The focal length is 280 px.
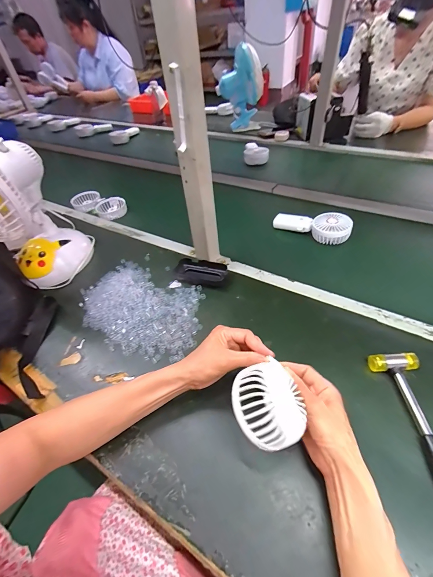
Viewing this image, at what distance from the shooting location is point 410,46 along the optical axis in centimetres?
103.6

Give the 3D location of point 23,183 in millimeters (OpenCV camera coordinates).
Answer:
(-389, -213, 561)

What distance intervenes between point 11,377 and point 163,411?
283 mm

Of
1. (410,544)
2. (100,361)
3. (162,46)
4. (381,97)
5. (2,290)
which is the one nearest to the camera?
(410,544)

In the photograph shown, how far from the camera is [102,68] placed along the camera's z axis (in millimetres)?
1701

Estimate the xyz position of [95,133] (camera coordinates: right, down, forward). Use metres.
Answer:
(-0.597, -0.765, 1.373)

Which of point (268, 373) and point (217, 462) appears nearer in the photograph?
point (268, 373)

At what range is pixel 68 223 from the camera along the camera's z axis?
685mm

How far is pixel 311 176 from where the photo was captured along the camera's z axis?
1.117 m

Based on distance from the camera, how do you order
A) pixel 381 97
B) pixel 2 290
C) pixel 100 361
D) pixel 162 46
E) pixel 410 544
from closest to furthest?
pixel 410 544 < pixel 162 46 < pixel 100 361 < pixel 2 290 < pixel 381 97

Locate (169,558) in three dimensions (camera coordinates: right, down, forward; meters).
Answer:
(-0.068, 0.390, 0.401)

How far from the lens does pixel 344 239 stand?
0.643 m

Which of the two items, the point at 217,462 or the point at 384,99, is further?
the point at 384,99

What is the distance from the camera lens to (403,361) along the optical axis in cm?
40.1

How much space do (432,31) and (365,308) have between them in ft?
3.874

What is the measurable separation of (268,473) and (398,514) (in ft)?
0.474

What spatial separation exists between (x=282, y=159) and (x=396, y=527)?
1.118 m

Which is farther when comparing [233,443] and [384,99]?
[384,99]

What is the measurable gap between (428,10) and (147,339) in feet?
4.445

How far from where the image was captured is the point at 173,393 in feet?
1.237

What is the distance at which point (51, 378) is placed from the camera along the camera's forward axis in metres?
0.467

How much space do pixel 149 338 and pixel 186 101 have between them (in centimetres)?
38.2

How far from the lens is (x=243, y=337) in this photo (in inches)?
14.78
